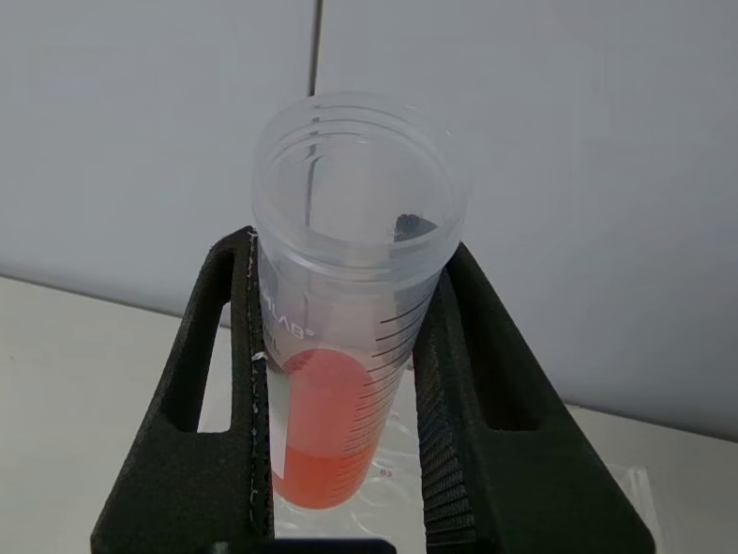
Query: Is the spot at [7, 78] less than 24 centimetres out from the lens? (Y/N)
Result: N
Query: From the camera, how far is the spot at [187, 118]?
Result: 37.3 centimetres
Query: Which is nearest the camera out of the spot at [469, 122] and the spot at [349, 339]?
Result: the spot at [349, 339]
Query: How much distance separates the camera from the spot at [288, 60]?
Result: 34.2 centimetres
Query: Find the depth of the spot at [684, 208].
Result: 37.7 centimetres
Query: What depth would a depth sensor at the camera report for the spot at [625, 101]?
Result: 33.8 centimetres
